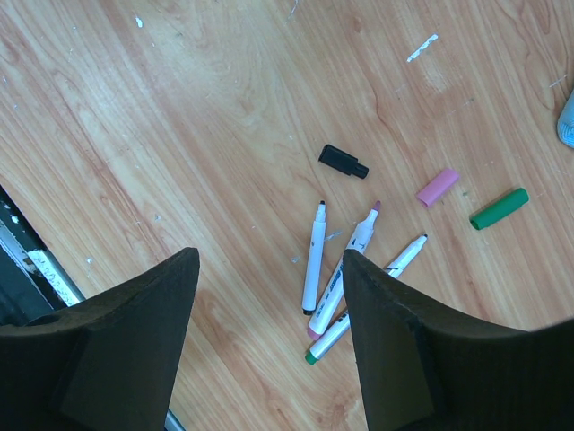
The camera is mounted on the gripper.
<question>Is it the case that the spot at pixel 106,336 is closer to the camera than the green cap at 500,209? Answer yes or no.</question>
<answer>Yes.</answer>
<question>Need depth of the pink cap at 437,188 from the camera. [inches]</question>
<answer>Depth: 9.7 inches.</answer>
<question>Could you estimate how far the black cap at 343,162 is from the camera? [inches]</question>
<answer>It's about 9.3 inches away.</answer>
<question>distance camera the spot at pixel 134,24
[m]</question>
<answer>Roughly 0.221 metres.</answer>
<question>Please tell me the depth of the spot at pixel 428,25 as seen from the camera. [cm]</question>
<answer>Looks like 23.3 centimetres.</answer>
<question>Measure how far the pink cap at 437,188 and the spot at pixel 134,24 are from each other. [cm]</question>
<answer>Straight line: 23.0 centimetres.</answer>
